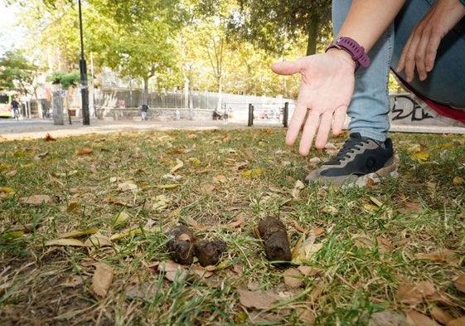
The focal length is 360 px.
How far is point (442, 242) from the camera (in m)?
0.56
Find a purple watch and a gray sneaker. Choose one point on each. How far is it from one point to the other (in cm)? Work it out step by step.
Purple watch: pixel (351, 51), depth ≈ 64.2 cm
Gray sneaker: pixel (357, 163), depth ≈ 82.3 cm
Difference across the image ≈ 21.1 cm
Depth difference = 82.3 - 64.2 = 18.1 cm
Distance = √(difference across the image² + depth difference²) = √(21.1² + 18.1²) = 27.8 cm
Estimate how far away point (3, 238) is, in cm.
55.1
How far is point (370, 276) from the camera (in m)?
0.49
